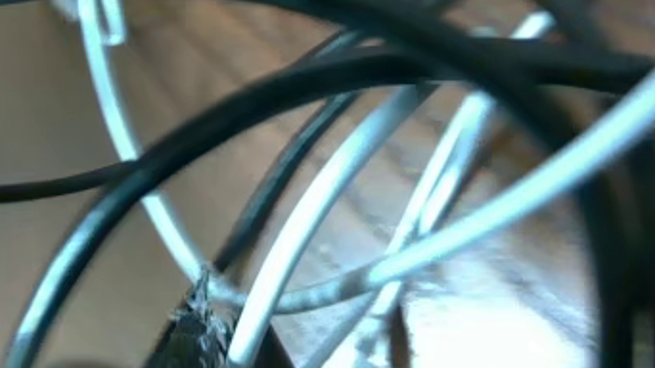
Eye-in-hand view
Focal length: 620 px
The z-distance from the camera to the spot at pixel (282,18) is 6 inches.
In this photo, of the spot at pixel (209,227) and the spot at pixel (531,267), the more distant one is the spot at pixel (209,227).
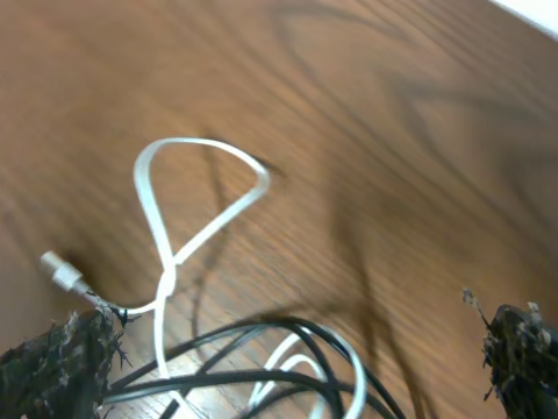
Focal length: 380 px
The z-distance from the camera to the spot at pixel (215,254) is 10 inches.
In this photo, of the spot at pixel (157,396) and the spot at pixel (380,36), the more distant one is the spot at pixel (380,36).
